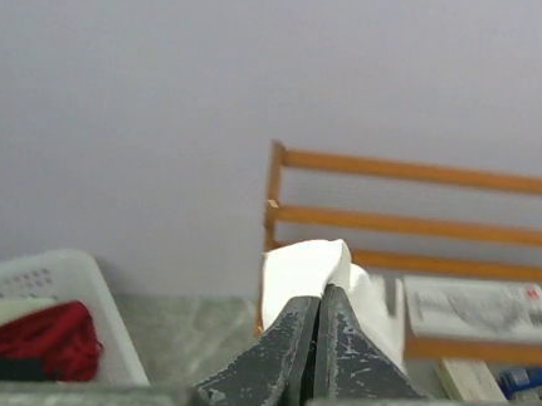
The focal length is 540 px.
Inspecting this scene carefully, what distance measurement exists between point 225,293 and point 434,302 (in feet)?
1.039

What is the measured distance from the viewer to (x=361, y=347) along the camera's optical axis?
0.095 meters

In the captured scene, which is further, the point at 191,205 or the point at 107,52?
the point at 191,205

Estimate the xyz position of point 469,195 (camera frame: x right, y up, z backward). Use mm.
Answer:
(254, 10, -667)

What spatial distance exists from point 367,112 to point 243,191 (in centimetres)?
18.0

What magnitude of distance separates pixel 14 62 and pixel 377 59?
14.21 inches

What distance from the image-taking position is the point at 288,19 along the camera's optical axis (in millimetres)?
546

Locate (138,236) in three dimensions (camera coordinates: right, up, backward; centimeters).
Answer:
(-16.5, -4.4, -72.0)

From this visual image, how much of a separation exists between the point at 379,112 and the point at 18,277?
46.8 centimetres

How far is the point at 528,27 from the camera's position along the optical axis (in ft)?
1.793

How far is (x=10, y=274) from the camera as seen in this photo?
68.1 centimetres

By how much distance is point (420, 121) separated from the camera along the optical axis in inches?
24.31

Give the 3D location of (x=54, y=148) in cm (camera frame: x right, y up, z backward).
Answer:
(-23.4, 5.8, -63.6)

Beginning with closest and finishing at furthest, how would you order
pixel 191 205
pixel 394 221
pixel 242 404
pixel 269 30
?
1. pixel 242 404
2. pixel 394 221
3. pixel 269 30
4. pixel 191 205

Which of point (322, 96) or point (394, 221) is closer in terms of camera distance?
point (394, 221)

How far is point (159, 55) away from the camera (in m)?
0.570

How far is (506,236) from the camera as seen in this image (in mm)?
492

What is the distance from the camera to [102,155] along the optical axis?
641mm

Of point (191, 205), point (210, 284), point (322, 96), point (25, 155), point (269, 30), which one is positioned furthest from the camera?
point (210, 284)

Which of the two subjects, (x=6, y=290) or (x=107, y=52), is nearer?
(x=107, y=52)

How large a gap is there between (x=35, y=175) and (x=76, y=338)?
0.192 meters

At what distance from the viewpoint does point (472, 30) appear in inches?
21.70

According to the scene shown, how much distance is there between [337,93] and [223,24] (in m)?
0.139
